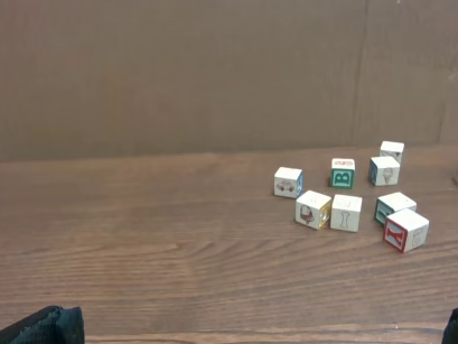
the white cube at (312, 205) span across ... 1.5 inches
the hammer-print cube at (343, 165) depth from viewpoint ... 18.9 inches
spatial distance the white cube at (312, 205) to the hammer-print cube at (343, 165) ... 4.2 inches
